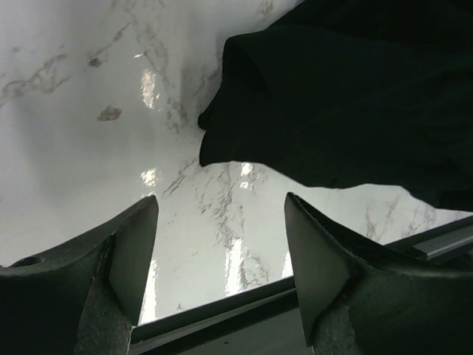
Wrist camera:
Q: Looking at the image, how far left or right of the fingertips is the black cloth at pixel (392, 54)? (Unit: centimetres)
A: 8.0 cm to the right
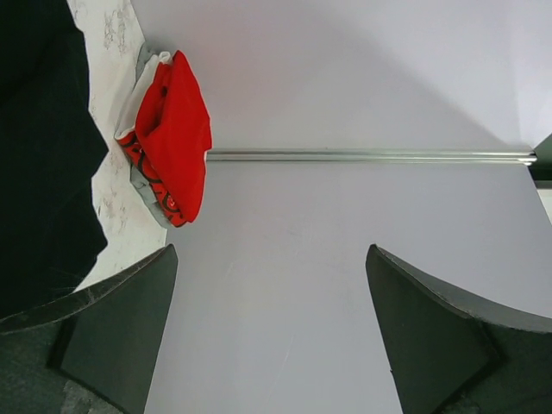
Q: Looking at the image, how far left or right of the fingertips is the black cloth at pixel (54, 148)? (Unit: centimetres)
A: 16.8 cm to the left
